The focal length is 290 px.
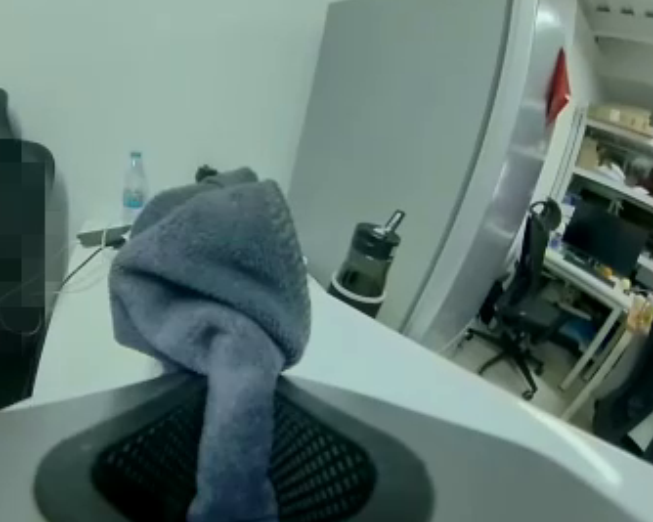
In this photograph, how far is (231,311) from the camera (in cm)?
9.6

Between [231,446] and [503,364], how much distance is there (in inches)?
94.86

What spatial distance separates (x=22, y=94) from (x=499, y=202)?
1.15m

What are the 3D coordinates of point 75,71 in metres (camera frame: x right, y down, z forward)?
(-0.609, -0.482, 0.473)

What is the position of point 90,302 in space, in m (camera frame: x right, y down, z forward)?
(-0.436, 0.091, 0.443)

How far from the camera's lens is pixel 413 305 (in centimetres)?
65.5

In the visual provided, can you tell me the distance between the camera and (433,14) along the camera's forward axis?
500 millimetres

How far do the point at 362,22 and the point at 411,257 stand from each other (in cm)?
57.6

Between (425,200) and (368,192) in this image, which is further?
(368,192)

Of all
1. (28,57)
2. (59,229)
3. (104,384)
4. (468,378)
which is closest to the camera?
(468,378)

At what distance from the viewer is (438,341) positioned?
2.512 feet

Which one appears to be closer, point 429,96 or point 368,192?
point 429,96

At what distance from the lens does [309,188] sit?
0.84 m

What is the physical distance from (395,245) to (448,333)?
49.2 centimetres

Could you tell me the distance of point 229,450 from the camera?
3.37 inches

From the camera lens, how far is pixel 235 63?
2.296 feet

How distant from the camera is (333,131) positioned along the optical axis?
2.442 feet

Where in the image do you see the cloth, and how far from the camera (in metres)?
(208, 288), 0.094 metres
